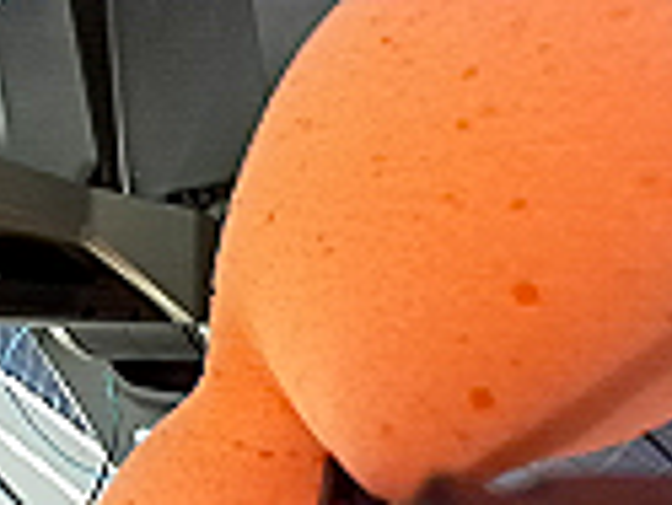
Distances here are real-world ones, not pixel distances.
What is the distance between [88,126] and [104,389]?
0.28 metres

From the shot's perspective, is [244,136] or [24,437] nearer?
[244,136]

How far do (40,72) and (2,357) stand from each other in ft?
3.08

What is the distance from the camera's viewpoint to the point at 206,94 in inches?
16.62

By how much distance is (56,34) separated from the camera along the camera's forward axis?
43.3 centimetres

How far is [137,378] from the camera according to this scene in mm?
439

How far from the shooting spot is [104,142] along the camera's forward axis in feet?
1.47

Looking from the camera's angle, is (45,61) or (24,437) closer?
(45,61)

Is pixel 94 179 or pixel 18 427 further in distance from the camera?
pixel 18 427

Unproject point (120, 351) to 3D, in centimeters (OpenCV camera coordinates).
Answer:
(-17.2, 8.0, 36.1)

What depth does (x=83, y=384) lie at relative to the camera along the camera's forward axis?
49.4 centimetres

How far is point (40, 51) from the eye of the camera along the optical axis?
17.49 inches

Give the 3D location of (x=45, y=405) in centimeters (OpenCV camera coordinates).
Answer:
(-70.5, 37.3, 107.5)

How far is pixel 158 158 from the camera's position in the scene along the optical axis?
17.66 inches

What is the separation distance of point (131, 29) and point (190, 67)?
0.288 feet

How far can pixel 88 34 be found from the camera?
439 millimetres

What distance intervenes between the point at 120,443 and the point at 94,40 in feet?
1.38
